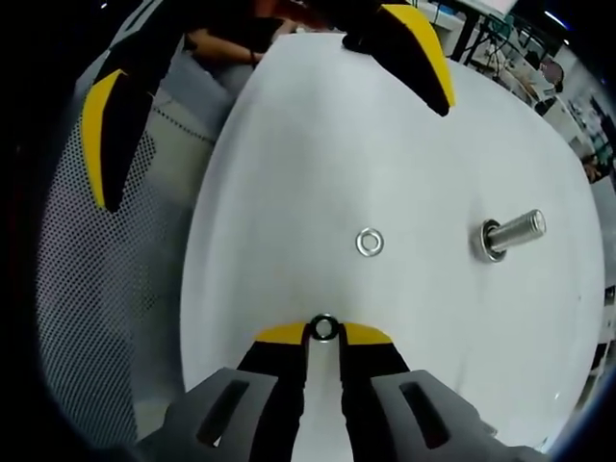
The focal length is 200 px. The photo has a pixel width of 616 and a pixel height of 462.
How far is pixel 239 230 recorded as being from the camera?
141 millimetres

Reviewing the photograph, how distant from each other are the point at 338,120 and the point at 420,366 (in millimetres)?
213

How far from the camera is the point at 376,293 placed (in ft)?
0.414

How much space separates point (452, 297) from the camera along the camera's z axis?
121 mm

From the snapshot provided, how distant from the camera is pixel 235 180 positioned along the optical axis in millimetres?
152

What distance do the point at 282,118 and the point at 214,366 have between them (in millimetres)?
218

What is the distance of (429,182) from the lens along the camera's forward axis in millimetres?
146

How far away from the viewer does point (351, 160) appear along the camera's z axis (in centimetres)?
15.3

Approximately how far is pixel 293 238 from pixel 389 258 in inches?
2.63

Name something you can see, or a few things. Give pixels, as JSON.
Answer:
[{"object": "large threaded silver bolt", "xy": [511, 234]}]

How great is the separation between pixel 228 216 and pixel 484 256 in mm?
211

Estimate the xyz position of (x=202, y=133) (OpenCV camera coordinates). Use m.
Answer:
(-0.118, -0.107, 0.171)

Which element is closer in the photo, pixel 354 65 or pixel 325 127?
pixel 325 127

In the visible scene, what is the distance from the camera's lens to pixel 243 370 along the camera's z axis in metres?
0.061

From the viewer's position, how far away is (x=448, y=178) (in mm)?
148

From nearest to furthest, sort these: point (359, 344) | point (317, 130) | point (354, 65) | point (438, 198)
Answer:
point (359, 344), point (438, 198), point (317, 130), point (354, 65)

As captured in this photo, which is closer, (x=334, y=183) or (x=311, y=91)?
(x=334, y=183)

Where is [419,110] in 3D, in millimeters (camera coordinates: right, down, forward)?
(113, -136, 171)
